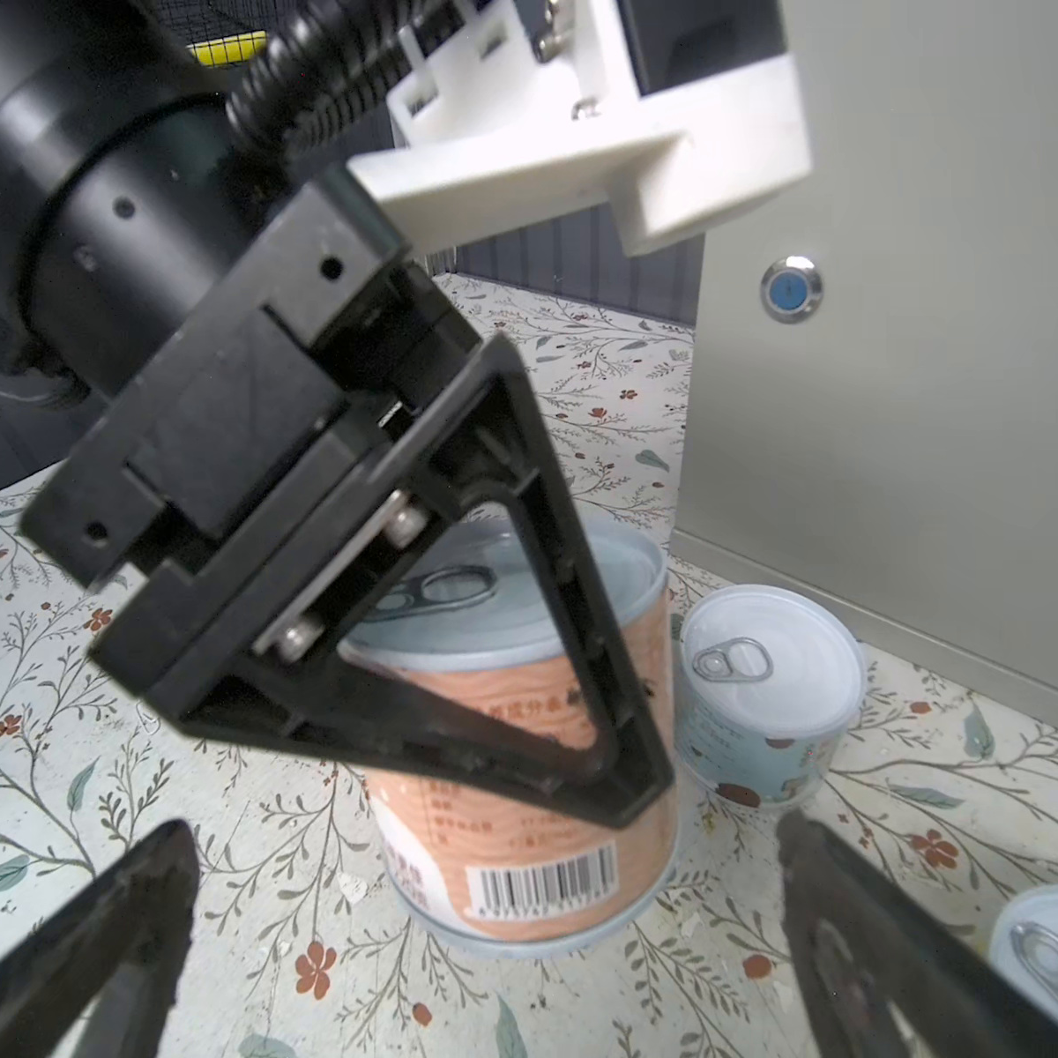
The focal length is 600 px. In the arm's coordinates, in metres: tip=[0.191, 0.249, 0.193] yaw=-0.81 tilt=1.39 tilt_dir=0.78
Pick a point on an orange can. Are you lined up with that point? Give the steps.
Orange can: at (520, 879)
Where the gripper would land if lowered vertically: (502, 940)
Gap right in the image ≈ 0.004 m
Gap up in the image ≈ 0.006 m
Image right, in the arm's axes = (cos(yaw), sin(yaw)) = (cos(-0.81), sin(-0.81)) = (0.689, -0.724)
Image up, in the arm's axes = (-sin(yaw), cos(yaw)) = (0.724, 0.689)
Move = gap right × image right + gap up × image up = 0.004 × (0.689, -0.724) + 0.006 × (0.724, 0.689) = (0.007, 0.001) m
Goal = tip + move = (0.191, 0.249) + (0.007, 0.001) = (0.198, 0.250) m
Distance to move = √(0.007² + 0.001²) = 0.007 m
Lined up (within 0.02 m)? 0.007 < 0.02, so yes
